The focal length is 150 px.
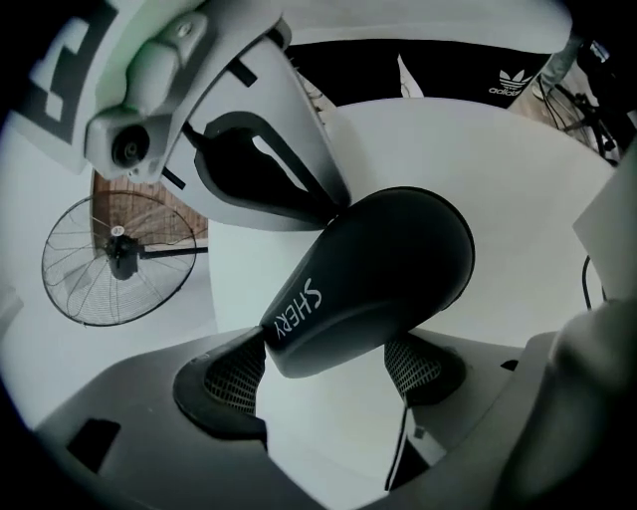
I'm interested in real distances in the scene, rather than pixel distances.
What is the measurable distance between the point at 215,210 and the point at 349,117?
0.416 feet

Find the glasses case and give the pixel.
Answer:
[383, 263]

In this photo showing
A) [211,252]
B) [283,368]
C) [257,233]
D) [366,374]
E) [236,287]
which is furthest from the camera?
[211,252]

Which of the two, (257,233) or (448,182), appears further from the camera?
(257,233)

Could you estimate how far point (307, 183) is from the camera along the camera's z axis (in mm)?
78

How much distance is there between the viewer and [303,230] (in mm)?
101

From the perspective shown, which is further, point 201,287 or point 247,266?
point 201,287

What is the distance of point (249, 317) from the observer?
219 mm

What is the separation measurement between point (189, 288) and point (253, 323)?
2.809ft

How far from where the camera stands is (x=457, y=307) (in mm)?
88

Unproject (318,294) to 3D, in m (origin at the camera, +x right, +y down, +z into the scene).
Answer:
(-0.002, 0.021, 0.078)

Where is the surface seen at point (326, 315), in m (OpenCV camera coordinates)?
(0.003, 0.031, 0.073)

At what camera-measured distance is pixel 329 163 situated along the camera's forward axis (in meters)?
0.070

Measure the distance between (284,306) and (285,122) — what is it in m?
0.101

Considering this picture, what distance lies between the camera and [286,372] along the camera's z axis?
0.321 ft

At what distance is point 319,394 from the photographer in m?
0.161

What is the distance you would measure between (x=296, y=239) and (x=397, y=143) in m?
0.119

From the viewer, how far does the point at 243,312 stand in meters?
0.228
